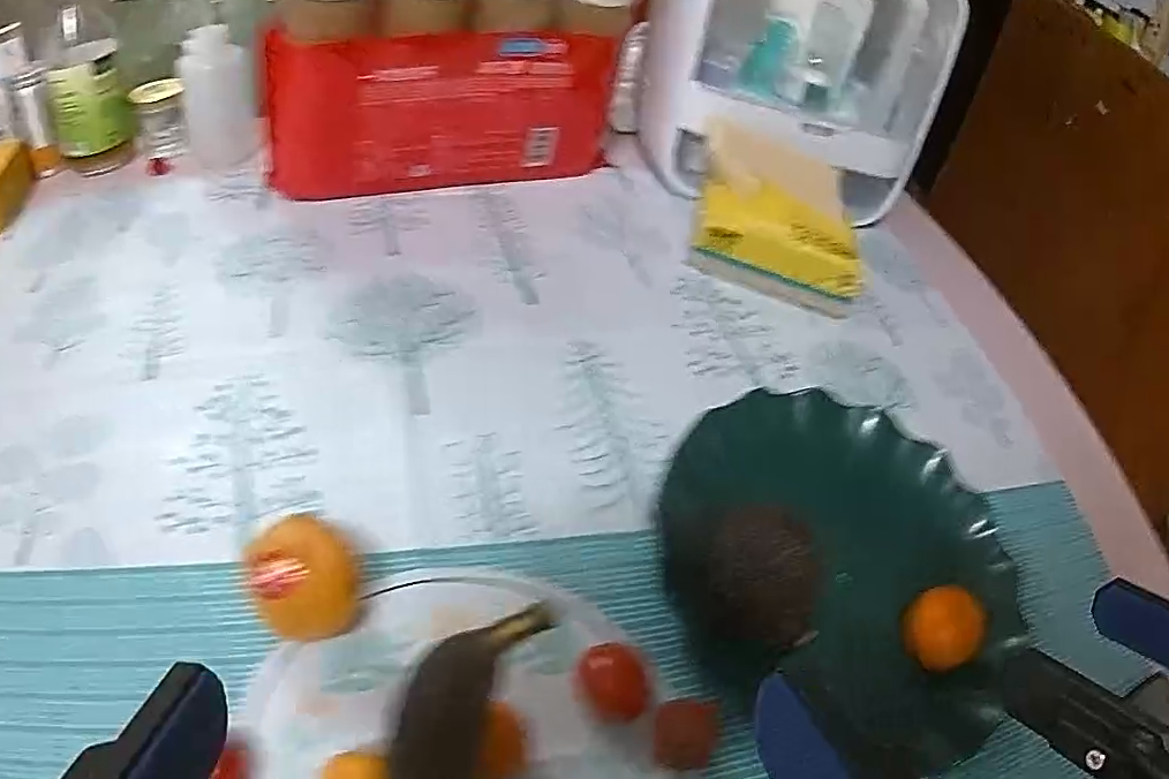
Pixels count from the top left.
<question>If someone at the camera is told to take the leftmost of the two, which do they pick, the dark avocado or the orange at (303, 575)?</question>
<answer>the orange</answer>
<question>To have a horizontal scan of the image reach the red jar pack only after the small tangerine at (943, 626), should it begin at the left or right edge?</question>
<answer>right</answer>
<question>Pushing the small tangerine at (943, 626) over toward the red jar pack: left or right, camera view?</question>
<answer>left</answer>
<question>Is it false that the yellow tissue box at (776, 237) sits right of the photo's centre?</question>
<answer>no</answer>
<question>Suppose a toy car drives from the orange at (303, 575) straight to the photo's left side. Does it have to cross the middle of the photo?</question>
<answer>no</answer>
